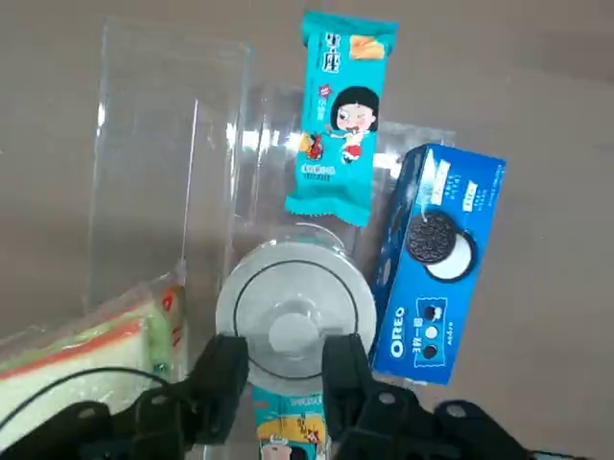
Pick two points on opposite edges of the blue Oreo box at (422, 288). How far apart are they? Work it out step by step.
True span ≈ 17.3 cm
Endpoints: (401, 376), (457, 149)
Apparent span = √((457 - 401)² + (376 - 149)²) = 234 px
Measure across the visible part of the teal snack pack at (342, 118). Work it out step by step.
True span ≈ 4.5 cm
Endpoints: (301, 113), (377, 124)
Apparent span = √((377 - 301)² + (124 - 113)²) = 77 px
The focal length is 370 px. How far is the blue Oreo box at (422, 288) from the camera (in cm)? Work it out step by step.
Distance = focal length × true span / apparent span = 370 × 17.3 / 234 = 27.4 cm
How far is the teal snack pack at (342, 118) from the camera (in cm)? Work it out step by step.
Distance = focal length × true span / apparent span = 370 × 4.5 / 77 = 21.6 cm
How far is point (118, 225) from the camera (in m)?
0.343
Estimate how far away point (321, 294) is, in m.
0.180
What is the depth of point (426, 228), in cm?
26.9
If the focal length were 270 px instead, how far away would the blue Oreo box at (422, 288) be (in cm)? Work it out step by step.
Distance = focal length × true span / apparent span = 270 × 17.3 / 234 = 20.0 cm
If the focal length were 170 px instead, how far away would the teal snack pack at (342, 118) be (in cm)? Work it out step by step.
Distance = focal length × true span / apparent span = 170 × 4.5 / 77 = 9.9 cm
